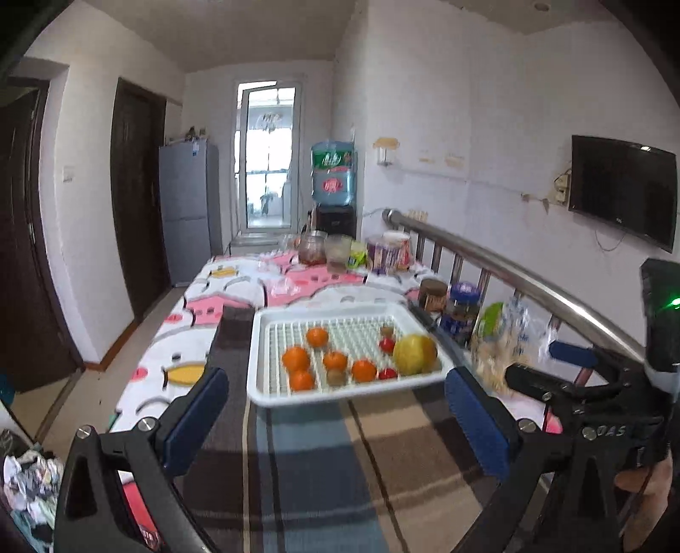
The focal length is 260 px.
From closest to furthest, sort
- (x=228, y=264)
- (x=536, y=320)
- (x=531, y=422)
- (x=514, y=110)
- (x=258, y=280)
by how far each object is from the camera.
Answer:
(x=531, y=422) → (x=536, y=320) → (x=258, y=280) → (x=228, y=264) → (x=514, y=110)

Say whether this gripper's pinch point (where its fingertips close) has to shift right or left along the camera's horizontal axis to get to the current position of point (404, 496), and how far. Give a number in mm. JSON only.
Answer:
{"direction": "right", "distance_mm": 76}

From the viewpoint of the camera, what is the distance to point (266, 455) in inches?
10.43

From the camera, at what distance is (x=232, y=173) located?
257.7cm

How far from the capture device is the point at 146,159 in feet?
5.409

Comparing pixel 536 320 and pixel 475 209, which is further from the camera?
pixel 475 209

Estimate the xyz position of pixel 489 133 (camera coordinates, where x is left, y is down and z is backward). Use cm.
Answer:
(-97.2, -100.8, -121.8)

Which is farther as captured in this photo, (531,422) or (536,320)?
(536,320)

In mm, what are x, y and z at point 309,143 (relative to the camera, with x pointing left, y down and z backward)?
(297, -1670, -2578)

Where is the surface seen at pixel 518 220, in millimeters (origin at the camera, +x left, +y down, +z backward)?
(-1311, -517, -1497)

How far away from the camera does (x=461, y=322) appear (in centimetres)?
46.1

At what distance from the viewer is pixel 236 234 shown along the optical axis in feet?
9.683

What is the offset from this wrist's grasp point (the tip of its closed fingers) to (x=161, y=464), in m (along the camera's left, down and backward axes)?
(0.048, 0.012, 0.083)

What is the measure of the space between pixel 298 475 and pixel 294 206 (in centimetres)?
301.3

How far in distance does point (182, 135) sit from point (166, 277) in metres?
1.633

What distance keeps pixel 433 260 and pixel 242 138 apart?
9.006ft

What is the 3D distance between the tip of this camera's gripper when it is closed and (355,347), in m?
0.343

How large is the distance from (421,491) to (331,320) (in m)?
0.380

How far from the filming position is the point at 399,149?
122.9cm

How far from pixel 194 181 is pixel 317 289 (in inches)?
78.86

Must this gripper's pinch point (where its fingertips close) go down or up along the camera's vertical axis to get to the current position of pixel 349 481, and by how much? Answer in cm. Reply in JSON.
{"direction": "down", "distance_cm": 17.8}

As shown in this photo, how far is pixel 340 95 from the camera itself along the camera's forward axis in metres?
1.799

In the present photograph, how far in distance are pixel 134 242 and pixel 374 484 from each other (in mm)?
2297

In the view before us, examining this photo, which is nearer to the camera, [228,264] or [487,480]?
[487,480]

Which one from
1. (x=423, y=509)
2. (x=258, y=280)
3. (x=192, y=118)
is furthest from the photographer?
(x=192, y=118)

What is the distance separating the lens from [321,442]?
0.291 metres

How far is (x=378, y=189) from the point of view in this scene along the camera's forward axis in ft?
4.312
